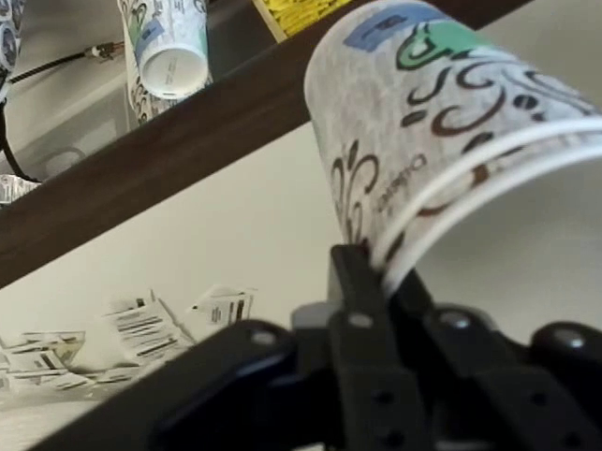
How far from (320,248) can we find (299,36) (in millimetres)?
113

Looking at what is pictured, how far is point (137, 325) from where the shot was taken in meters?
0.394

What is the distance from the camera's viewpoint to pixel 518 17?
0.284 meters

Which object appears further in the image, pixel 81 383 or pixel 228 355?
pixel 81 383

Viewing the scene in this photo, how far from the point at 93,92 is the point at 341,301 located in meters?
0.874

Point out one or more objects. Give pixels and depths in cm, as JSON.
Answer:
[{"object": "stacked paper cups", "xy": [469, 96], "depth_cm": 15.9}, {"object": "bottom shelf", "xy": [188, 226], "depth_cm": 33.6}]

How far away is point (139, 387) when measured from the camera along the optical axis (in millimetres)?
105

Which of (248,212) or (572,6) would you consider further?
(248,212)

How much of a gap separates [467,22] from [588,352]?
0.656 feet

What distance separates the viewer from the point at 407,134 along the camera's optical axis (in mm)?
161

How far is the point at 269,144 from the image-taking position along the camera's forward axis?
304 mm

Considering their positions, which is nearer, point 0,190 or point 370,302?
point 370,302

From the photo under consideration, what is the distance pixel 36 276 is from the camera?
341mm

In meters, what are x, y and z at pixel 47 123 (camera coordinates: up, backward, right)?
(0.147, -0.963, -0.367)

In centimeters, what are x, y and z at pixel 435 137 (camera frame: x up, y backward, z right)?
(2.0, -15.4, 2.9)

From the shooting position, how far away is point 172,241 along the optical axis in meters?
0.343

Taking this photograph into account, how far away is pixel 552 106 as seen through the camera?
0.150 metres

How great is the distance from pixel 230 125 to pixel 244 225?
0.053 metres
